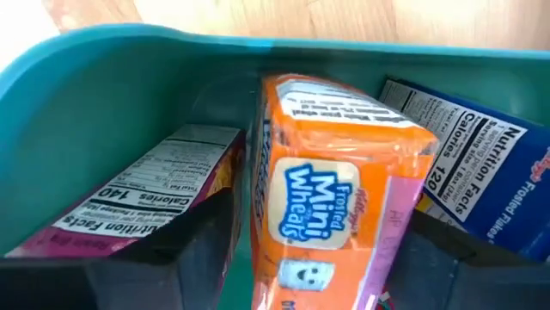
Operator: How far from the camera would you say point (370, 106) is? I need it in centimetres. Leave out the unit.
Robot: 7.9
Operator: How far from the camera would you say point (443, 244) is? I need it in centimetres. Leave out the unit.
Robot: 6.4
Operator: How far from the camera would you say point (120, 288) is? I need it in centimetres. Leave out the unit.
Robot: 4.0
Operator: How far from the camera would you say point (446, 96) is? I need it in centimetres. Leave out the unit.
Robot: 12.3
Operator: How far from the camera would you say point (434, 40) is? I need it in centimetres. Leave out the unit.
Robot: 17.0
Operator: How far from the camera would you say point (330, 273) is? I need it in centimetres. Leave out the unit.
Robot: 7.5
